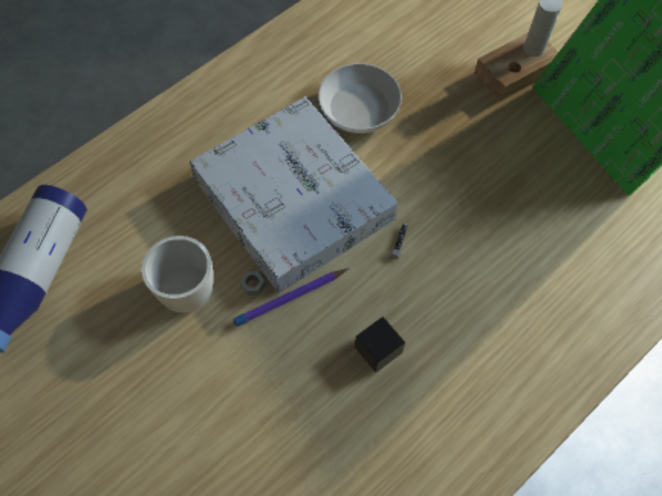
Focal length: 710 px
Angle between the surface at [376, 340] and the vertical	90°
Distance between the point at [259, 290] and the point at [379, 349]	124 mm
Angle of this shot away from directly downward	28°
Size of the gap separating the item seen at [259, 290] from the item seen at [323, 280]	12 mm
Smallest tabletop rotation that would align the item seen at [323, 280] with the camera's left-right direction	28°
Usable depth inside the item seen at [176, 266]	42 mm
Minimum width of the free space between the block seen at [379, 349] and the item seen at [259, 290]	99 mm
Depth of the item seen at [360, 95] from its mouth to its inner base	18 mm
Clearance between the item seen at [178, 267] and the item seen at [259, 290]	24 mm
